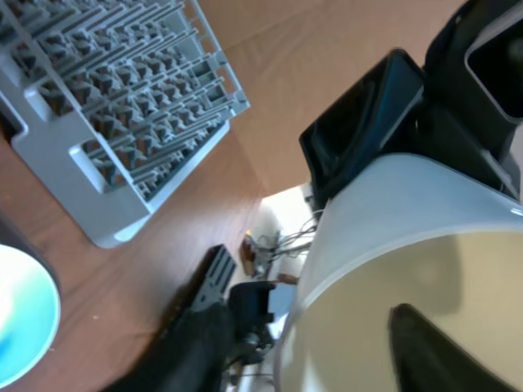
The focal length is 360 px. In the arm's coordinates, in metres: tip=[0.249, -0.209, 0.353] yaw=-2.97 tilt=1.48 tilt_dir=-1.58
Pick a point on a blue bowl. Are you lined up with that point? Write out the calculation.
Blue bowl: at (9, 306)
Spot straight below the gripper: left of the picture
Error right in the picture: about 0.060 m
Error up in the picture: about 0.144 m
Picture right, in the arm's axes = (cos(yaw), sin(yaw)) = (cos(-2.97), sin(-2.97)) = (-0.985, -0.171)
Picture up, in the arm's axes = (-sin(yaw), cos(yaw)) = (0.171, -0.985)
Move = error right * picture right + error up * picture up = 0.060 * (-0.985, -0.171) + 0.144 * (0.171, -0.985) = (-0.034, -0.152) m
New position = tip + move = (0.249, -0.209) + (-0.034, -0.152) = (0.215, -0.361) m
Length of the move = sqrt((-0.034)^2 + (-0.152)^2) = 0.156 m
Lined up (within 0.02 m)? 0.156 >= 0.02, so no
